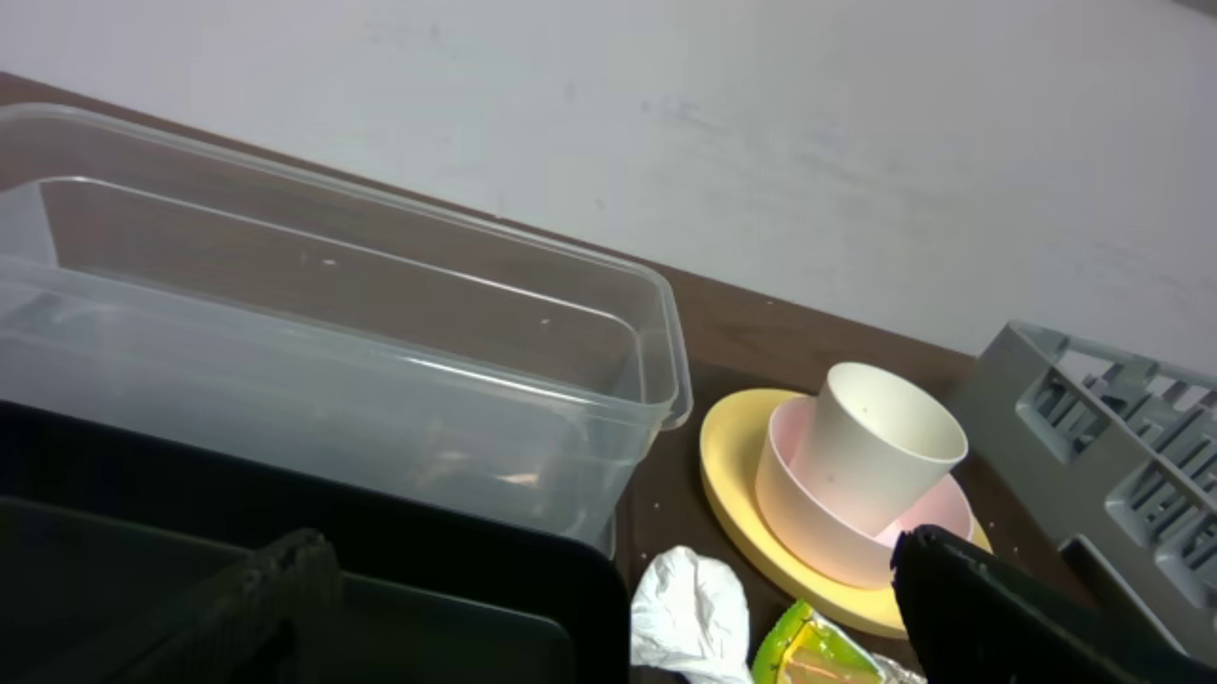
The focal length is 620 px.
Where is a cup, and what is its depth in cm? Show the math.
Pixel: (864, 449)
Opposite edges: (816, 401), (926, 491)
Apparent size = sqrt((926 - 816)^2 + (491 - 401)^2) = 142 px
True size ≈ 6.7 cm
Distance from the camera = focal length * true size / apparent size = 620 * 6.7 / 142 = 29.3 cm
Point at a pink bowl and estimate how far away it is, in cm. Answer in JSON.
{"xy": [847, 553], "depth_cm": 30.3}
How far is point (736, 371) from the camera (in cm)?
48.5
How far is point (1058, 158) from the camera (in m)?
0.56
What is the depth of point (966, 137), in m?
0.55
